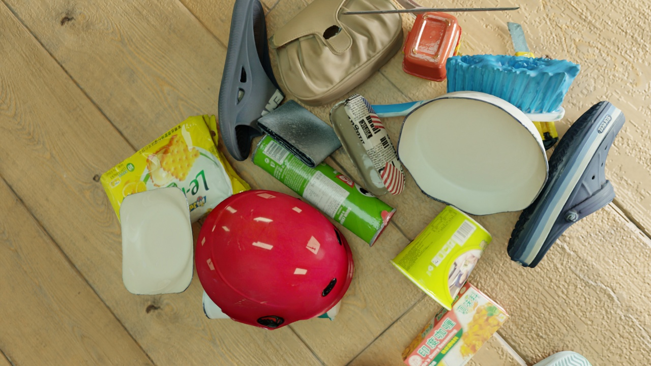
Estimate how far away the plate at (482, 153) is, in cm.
64.3
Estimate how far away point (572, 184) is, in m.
0.588
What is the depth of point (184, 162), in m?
0.770
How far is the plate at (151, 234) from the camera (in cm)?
73.6
